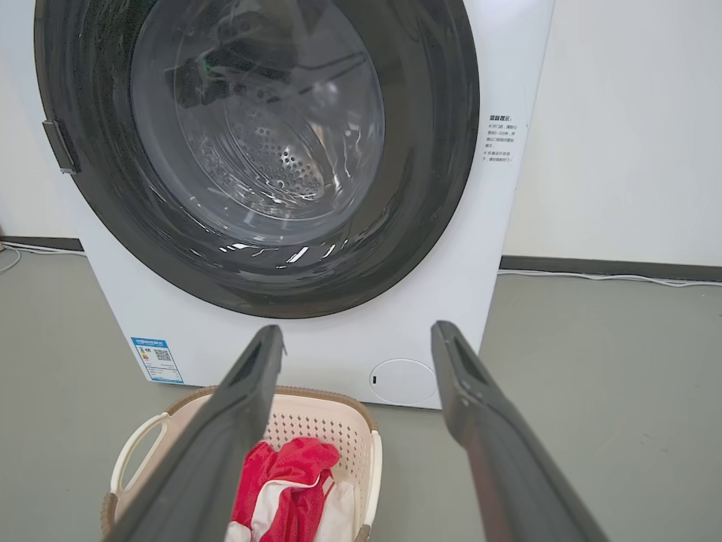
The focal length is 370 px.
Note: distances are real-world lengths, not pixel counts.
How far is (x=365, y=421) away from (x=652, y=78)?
3.415 ft

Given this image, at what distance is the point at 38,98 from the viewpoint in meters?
0.438

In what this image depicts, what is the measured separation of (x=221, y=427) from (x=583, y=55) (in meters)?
1.123

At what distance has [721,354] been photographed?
0.793 metres

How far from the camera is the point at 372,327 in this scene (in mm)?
565

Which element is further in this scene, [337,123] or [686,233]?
[686,233]

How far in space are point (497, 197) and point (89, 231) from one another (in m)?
0.573

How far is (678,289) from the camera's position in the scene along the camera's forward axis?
40.83 inches

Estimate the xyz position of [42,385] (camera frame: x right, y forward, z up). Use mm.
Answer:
(-686, 735, -245)

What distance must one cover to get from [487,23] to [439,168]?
137 mm

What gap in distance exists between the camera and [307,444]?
507mm

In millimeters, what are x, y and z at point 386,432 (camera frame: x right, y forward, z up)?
(44, 622, -283)

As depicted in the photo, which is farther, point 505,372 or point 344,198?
point 505,372

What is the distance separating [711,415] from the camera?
644mm

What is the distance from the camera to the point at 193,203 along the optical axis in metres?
0.510

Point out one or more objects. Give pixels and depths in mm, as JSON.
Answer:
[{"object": "basket", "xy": [321, 421], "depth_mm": 527}]

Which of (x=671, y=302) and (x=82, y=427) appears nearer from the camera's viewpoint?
(x=82, y=427)

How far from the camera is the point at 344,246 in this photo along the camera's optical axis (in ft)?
1.599
